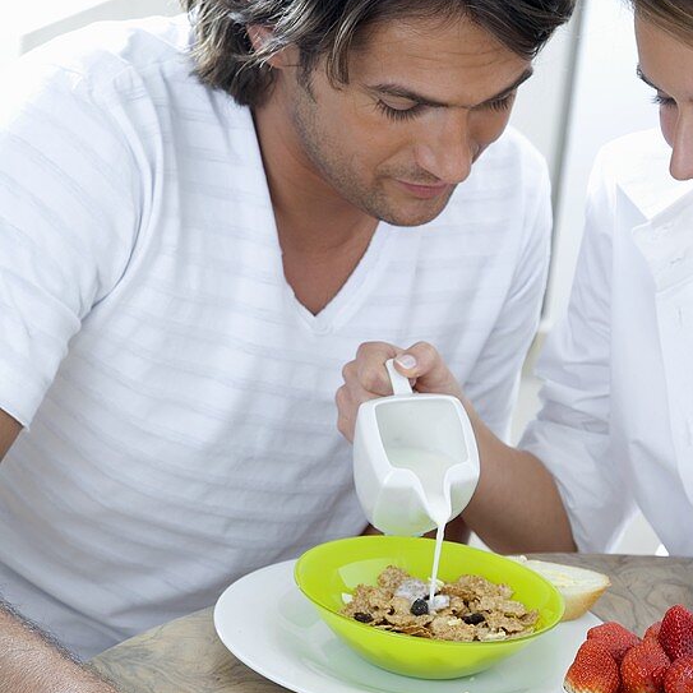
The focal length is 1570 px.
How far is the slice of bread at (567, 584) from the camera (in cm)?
132.0
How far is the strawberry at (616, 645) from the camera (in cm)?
108.4
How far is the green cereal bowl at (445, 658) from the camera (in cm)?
122.0
